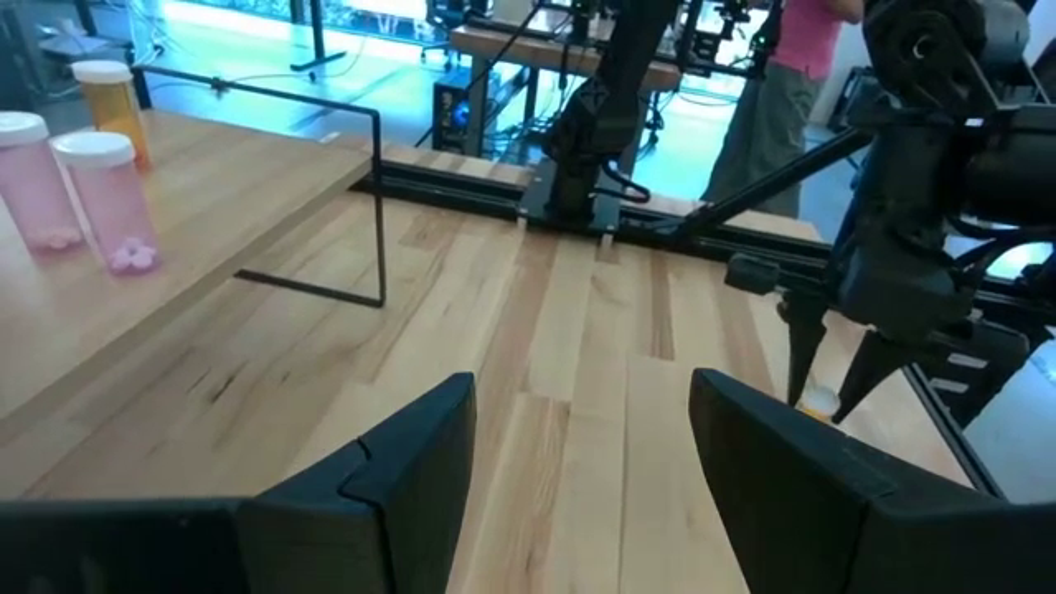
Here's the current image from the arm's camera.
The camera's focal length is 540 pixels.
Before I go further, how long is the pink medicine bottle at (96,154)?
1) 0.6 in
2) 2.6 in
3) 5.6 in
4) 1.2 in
2)
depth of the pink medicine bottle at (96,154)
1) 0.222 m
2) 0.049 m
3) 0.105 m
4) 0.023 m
1)
